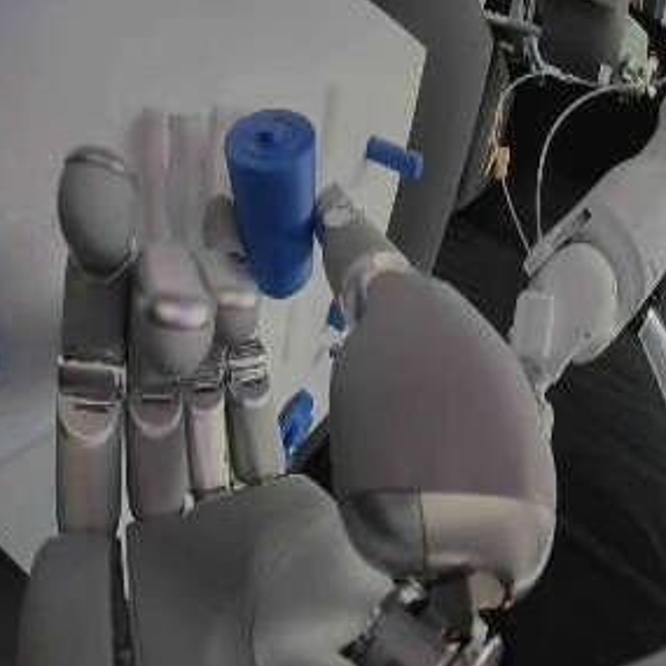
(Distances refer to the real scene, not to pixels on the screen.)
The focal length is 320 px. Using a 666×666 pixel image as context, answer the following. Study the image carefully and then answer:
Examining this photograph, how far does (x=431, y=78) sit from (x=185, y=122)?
299mm

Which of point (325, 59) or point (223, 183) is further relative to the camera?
point (325, 59)

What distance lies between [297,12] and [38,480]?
0.766 feet

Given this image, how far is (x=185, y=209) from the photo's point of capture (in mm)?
122

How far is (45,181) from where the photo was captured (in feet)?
0.229

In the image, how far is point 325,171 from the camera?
0.195 metres

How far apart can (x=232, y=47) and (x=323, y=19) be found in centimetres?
6.6

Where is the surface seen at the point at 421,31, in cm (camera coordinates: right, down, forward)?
(9.3, -22.3, 23.9)

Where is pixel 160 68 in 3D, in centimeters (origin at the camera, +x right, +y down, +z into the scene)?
(-6.1, -7.8, 8.7)

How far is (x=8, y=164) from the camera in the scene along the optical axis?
0.057 m

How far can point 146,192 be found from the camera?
0.340 feet

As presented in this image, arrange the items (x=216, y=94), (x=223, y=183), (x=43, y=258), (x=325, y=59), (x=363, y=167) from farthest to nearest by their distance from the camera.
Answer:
1. (x=363, y=167)
2. (x=325, y=59)
3. (x=223, y=183)
4. (x=216, y=94)
5. (x=43, y=258)

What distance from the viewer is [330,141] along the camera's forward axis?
0.613ft

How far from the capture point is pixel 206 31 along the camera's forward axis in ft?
0.309

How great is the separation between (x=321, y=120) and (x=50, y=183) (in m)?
0.148

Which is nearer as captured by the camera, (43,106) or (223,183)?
(43,106)

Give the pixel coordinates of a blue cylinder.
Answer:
[272, 199]

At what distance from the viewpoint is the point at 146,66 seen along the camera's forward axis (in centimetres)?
8.2
